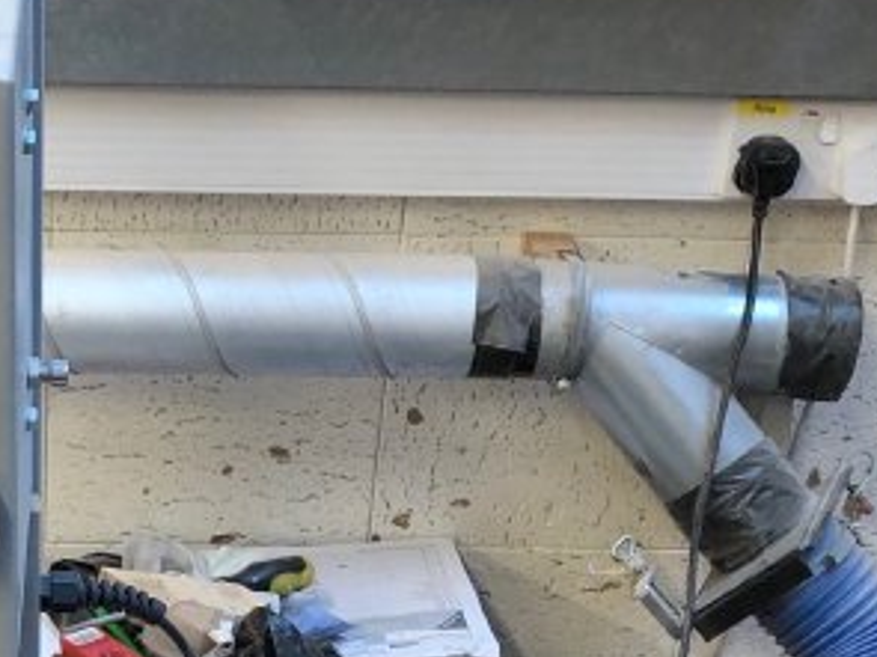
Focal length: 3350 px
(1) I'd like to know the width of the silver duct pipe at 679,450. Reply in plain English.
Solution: I'd estimate 0.09 m.
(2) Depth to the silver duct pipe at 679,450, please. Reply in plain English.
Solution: Looks like 2.43 m.
